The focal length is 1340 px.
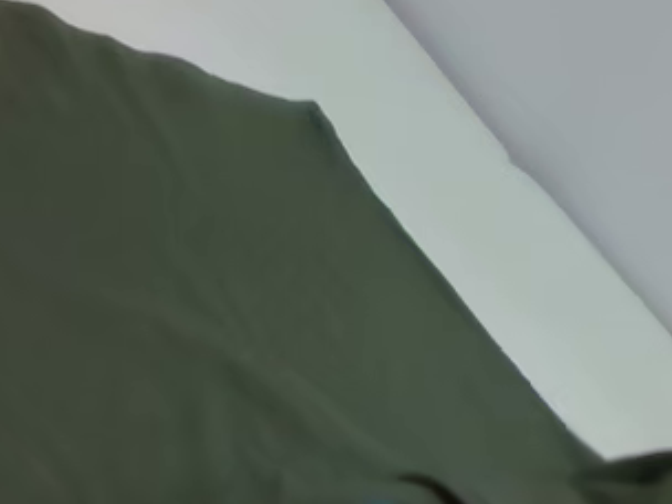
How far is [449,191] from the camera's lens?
83.6 cm

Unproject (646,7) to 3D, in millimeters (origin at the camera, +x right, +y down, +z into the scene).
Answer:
(232, -182, 1020)

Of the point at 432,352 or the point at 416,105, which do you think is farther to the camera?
the point at 416,105

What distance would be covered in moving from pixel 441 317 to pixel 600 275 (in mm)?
360

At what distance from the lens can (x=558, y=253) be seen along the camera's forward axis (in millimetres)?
923

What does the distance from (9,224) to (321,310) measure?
151 millimetres

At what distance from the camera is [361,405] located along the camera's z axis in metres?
0.51

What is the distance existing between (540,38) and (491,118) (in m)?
0.07

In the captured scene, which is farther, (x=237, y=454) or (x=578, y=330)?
(x=578, y=330)

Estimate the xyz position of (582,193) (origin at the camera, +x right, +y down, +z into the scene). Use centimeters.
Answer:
(18.8, -4.5, 103.3)

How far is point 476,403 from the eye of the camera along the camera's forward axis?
58.6cm

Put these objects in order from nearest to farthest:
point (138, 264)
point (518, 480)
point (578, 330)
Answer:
point (138, 264) < point (518, 480) < point (578, 330)

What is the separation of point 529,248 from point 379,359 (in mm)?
345

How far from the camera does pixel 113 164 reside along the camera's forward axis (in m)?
0.51

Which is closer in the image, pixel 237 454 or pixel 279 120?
pixel 237 454

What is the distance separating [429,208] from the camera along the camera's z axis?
773 mm

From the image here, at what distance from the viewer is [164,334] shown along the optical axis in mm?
446

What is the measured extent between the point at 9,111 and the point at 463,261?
0.32m

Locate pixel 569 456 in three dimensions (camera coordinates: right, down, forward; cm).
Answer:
(10.7, 9.4, 61.3)

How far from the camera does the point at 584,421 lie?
684 mm

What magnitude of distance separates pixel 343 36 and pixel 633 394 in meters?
0.33

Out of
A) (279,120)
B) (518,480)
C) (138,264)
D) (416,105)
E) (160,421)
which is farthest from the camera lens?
(416,105)

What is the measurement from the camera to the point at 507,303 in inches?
29.30
